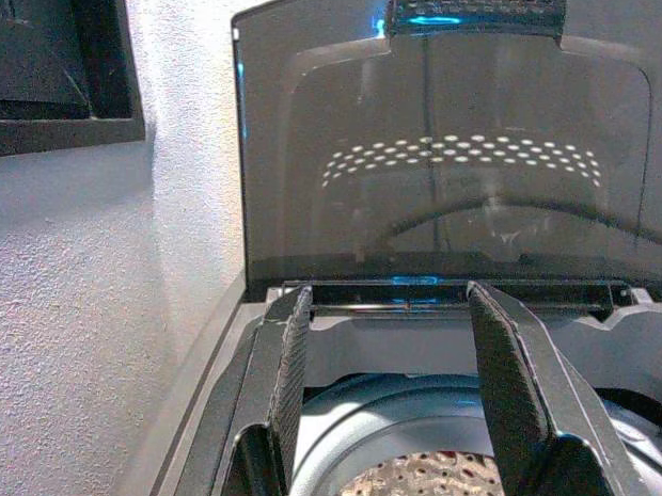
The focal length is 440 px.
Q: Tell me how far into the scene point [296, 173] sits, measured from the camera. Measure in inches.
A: 17.2 in
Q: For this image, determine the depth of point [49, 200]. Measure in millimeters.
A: 397 mm
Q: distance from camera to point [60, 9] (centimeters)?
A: 43.1 cm
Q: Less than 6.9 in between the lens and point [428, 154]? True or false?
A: false
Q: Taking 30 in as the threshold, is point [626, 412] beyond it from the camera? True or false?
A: false
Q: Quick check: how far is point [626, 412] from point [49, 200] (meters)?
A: 0.598 m
